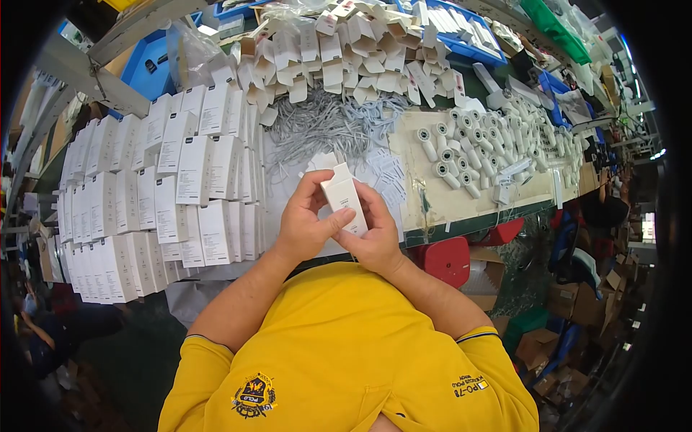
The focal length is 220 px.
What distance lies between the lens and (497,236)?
1024 millimetres

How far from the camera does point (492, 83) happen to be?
0.633 meters

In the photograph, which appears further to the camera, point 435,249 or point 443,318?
point 435,249

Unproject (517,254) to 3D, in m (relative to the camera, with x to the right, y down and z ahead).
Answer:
(1.679, 0.334, 1.483)

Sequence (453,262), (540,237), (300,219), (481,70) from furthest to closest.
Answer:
(540,237), (453,262), (481,70), (300,219)

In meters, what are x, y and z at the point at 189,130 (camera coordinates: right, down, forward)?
(-0.272, -0.164, 0.324)

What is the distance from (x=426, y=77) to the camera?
57.2 cm

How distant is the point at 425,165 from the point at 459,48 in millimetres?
602

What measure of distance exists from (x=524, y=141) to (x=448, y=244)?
0.587 m

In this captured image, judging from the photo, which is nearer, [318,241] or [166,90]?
[318,241]

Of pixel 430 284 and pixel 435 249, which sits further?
pixel 435 249

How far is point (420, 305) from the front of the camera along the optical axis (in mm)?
324

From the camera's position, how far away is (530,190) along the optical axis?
0.682 m

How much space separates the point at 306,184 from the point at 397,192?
400mm

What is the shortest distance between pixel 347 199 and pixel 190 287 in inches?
45.08

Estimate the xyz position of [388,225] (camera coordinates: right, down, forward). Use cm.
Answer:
(7.7, 1.1, 31.2)

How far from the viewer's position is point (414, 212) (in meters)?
0.636

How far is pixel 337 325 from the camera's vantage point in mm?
251

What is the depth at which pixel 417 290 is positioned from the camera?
0.326 metres

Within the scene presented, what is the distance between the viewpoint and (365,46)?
0.459 metres

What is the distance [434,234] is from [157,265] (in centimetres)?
74.1

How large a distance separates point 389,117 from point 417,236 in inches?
14.68

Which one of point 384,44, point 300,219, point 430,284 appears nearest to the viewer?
point 300,219
